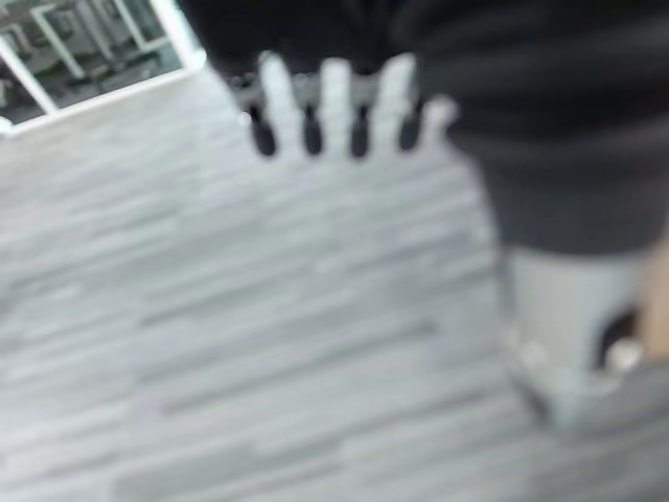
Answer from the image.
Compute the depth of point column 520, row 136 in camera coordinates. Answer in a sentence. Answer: From the lens, point column 520, row 136 is about 10.6 cm away.
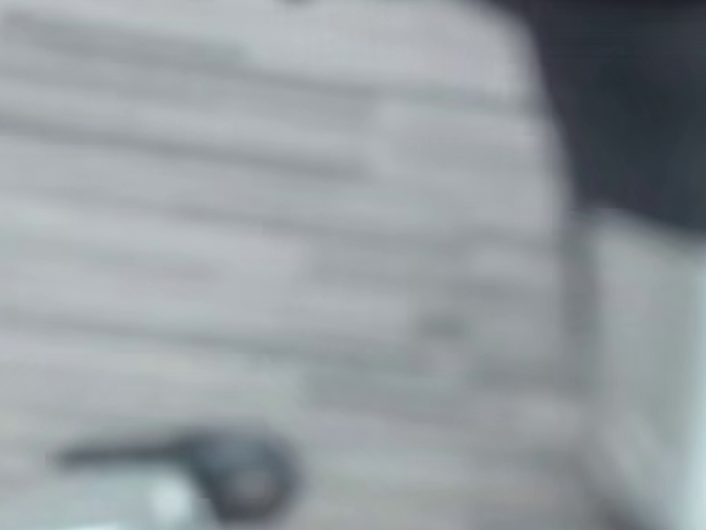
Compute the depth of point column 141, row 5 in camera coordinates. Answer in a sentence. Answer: From the lens, point column 141, row 5 is about 53.3 cm away.
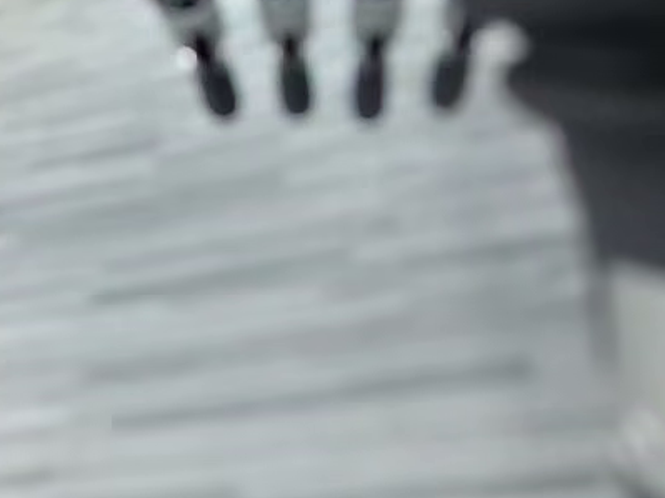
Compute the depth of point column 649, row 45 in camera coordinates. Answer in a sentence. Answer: From the lens, point column 649, row 45 is about 11.2 cm away.
